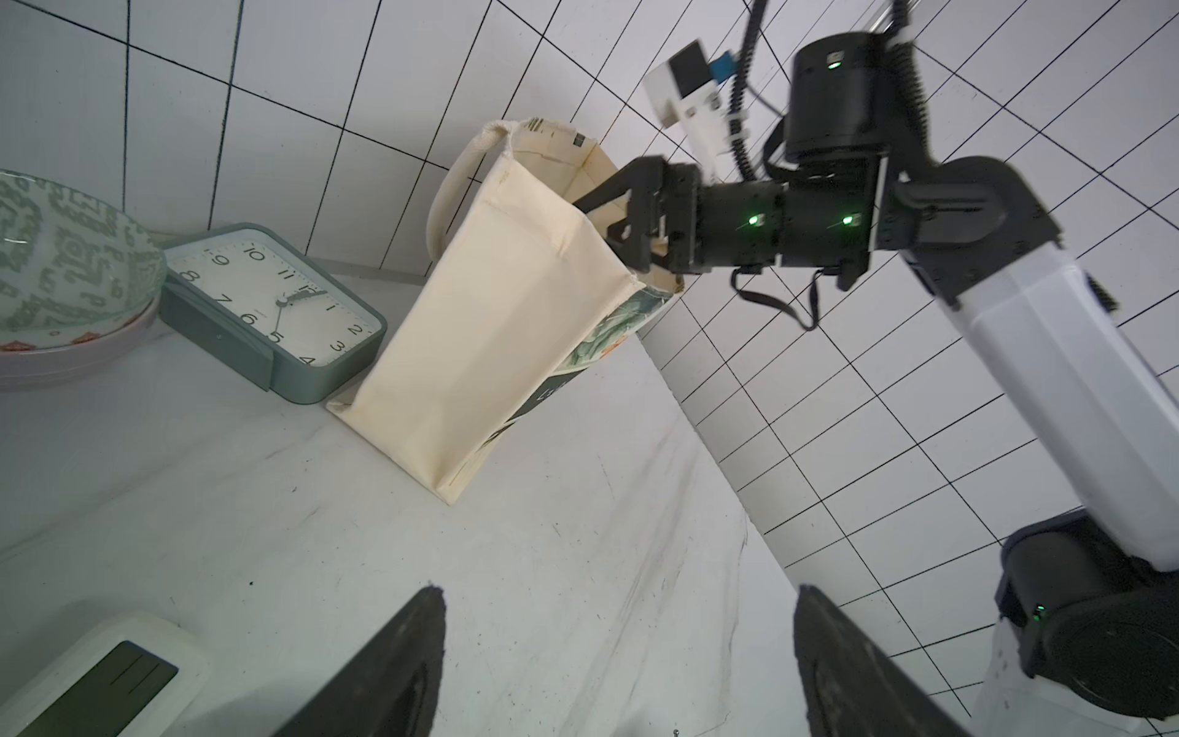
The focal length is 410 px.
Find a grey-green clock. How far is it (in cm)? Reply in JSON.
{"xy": [247, 298], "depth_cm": 32.6}
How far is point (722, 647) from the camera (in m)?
0.480
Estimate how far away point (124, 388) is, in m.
0.276
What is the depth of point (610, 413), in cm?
61.7
